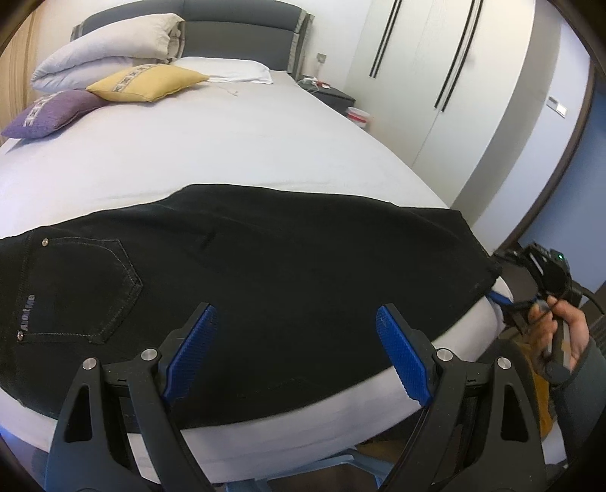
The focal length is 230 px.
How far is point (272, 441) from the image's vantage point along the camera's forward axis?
0.407 feet

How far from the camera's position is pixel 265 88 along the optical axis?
996 mm

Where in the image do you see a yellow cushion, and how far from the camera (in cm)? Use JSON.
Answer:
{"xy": [148, 81], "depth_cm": 59.6}

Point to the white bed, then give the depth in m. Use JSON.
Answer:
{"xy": [227, 151], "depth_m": 0.393}

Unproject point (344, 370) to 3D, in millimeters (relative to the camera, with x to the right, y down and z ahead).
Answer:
(38, 100, 171)

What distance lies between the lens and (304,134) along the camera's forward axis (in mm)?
549

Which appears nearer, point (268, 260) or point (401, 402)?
point (401, 402)

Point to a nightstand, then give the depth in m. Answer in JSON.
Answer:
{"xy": [333, 97], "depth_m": 1.959}

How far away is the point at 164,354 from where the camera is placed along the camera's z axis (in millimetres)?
72

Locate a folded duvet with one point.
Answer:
(106, 49)

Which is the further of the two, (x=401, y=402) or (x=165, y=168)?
(x=165, y=168)

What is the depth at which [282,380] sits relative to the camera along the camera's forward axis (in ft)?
0.512

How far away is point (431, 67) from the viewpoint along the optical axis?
1289 mm

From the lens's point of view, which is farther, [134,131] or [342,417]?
[134,131]

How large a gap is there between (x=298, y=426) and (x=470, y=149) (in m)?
1.838

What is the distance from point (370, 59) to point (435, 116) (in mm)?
1149

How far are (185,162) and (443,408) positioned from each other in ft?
1.363

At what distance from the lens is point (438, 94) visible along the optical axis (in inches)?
52.48

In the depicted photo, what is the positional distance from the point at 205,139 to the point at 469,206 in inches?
77.68

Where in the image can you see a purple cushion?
[53,114]

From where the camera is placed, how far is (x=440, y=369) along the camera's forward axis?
0.208ft

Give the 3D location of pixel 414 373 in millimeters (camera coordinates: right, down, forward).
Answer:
(43, 47, 70)
